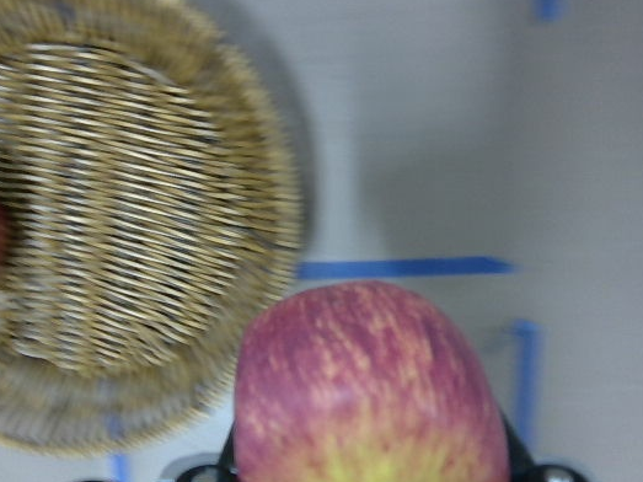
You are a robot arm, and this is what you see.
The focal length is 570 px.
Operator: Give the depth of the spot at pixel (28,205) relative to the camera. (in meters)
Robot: about 0.307m
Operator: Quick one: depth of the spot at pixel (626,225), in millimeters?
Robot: about 295mm
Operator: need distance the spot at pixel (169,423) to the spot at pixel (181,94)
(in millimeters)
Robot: about 169mm
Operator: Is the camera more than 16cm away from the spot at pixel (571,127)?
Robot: yep
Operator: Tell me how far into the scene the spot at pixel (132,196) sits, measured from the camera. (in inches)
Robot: about 12.0in
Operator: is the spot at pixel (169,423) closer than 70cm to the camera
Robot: yep
